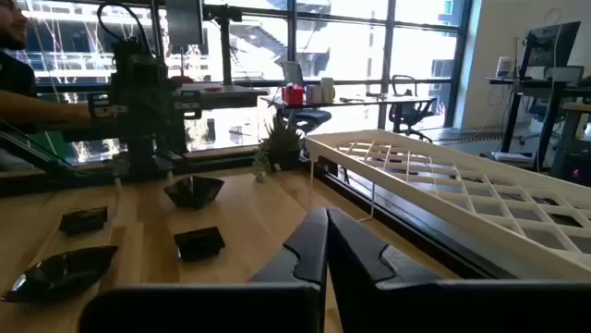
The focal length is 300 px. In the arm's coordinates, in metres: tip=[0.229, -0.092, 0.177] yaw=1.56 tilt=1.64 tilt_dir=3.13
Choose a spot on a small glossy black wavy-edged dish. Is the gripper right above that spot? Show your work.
Small glossy black wavy-edged dish: pixel (70, 271)
Going straight down, the gripper lands: below the picture
Offset right in the picture: about -0.297 m
Offset up in the picture: about 0.214 m
Picture right, in the arm's axes = (cos(yaw), sin(yaw)) = (cos(1.56), sin(1.56)) = (0.011, 1.000)
Picture up, in the arm's axes = (-sin(yaw), cos(yaw)) = (-1.000, 0.011)
Move = offset right * picture right + offset up * picture up = -0.297 * (0.011, 1.000) + 0.214 * (-1.000, 0.011) = (-0.217, -0.295) m
New position = tip + move = (0.229, -0.092) + (-0.217, -0.295) = (0.012, -0.387) m
Length of the move = sqrt((-0.217)^2 + (-0.295)^2) = 0.366 m
Lined up (within 0.02 m)? 0.366 >= 0.02, so no
